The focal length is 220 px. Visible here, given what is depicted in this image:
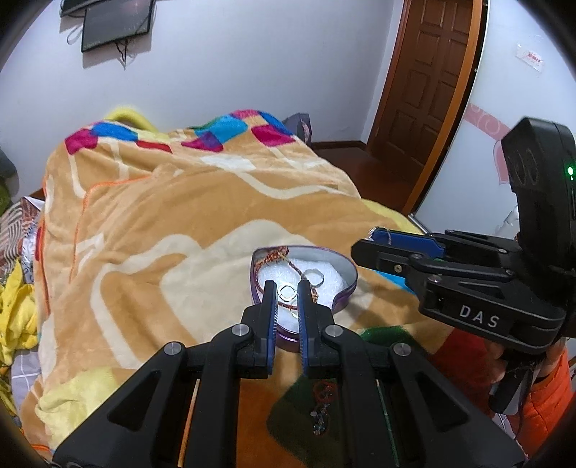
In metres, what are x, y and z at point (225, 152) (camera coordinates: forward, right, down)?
(0.590, -0.181, -0.229)

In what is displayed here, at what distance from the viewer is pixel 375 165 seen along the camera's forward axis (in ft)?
6.230

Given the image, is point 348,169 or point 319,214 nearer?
point 319,214

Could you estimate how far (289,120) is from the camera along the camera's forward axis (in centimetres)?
136.9

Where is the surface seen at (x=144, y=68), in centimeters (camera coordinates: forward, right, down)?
(75.6, -78.9, -89.5)

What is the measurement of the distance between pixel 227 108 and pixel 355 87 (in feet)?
3.744

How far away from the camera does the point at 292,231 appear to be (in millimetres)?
273

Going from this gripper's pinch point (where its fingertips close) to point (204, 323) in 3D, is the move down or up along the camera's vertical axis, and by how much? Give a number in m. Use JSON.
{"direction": "down", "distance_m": 0.046}

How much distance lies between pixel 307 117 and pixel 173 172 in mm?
1231

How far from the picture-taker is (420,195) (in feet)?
3.545

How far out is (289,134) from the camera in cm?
65.5

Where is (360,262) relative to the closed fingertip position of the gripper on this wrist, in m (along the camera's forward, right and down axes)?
(0.015, 0.049, -0.014)

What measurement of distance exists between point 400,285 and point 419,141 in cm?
179.1

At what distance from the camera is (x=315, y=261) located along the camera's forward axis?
218 mm

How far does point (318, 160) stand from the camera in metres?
0.609

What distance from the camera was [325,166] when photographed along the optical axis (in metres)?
0.583

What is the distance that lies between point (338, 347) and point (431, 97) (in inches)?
77.23

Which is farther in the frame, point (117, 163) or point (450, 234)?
point (117, 163)

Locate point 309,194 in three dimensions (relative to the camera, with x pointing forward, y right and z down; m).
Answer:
(0.329, 0.032, -0.056)

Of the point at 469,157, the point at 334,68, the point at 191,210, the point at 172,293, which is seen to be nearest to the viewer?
the point at 172,293

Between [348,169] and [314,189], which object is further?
[348,169]

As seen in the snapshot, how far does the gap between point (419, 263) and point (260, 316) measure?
0.279 feet

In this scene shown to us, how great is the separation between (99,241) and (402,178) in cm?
209.6

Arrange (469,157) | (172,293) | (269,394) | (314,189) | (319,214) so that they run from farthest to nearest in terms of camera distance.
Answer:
(469,157) → (314,189) → (319,214) → (172,293) → (269,394)

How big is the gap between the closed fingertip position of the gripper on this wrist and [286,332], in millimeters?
46

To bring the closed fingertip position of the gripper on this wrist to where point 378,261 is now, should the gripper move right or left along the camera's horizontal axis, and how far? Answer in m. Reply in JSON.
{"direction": "right", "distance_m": 0.058}

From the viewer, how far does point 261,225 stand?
26.4cm
